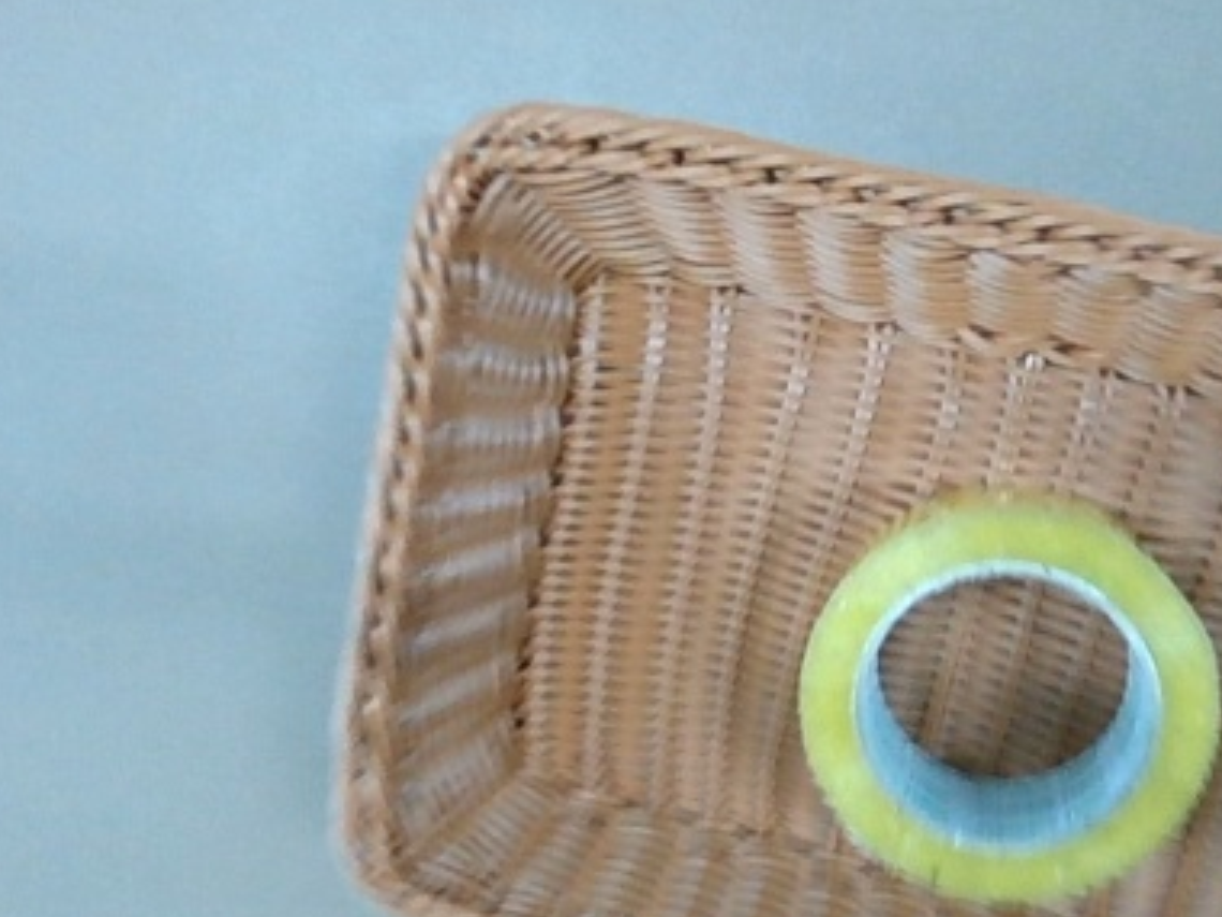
Q1. With the gripper opened to 20cm, will the tape fit between the fingers? Yes or no?
A1. Yes.

Q2. distance from camera to the brown basket? Answer in a sentence.
A2. The camera is 39.0cm from the brown basket.

Q3. How far is the tape @ <1059, 831> to the brown basket @ <693, 358>? Tell me briefly.
A3. ~17.8cm

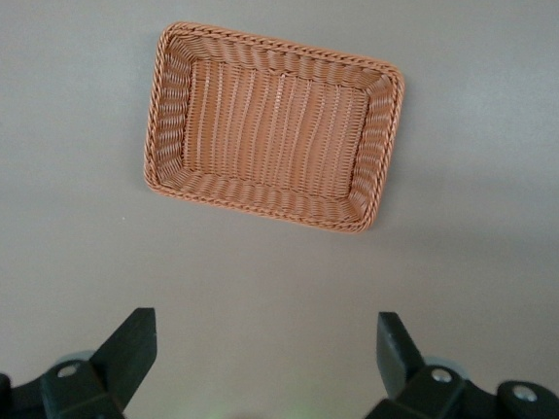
Q4. With the gripper opened to 10cm, will the brown basket fit between the fingers? Yes or no?
A4. No.

Q5. distance from camera to the brown basket? Answer in a sentence.
A5. The camera is 58.4cm from the brown basket.

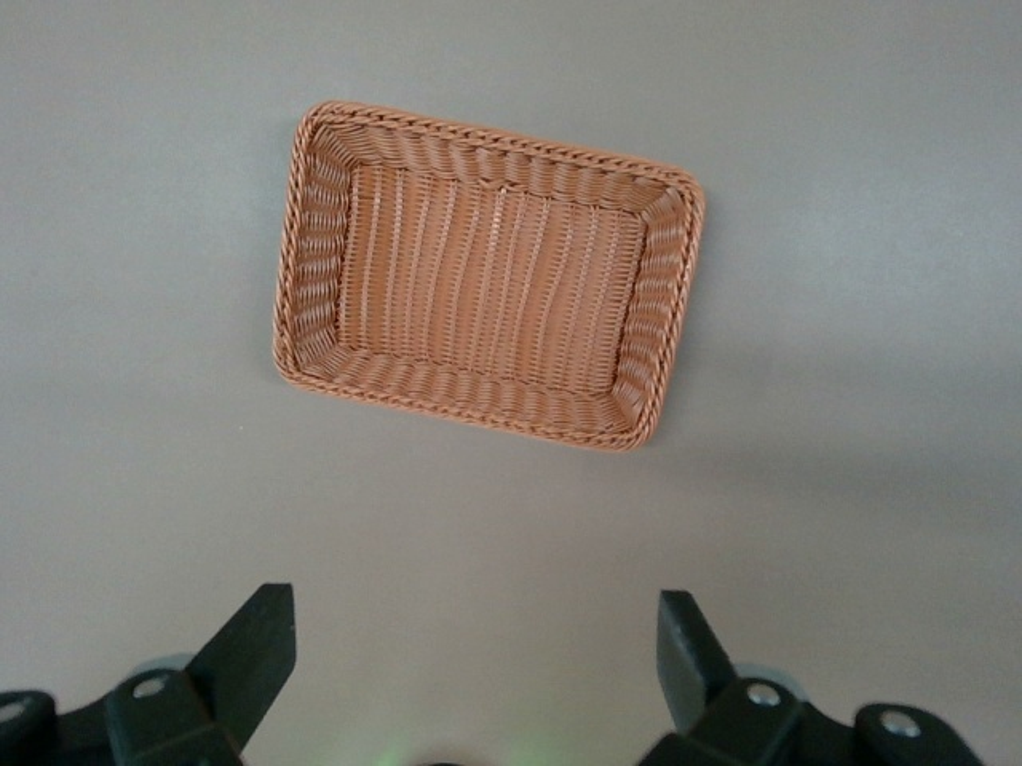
Q6. distance from camera to the brown basket? Answer in a sentence.
A6. The camera is 57.8cm from the brown basket.

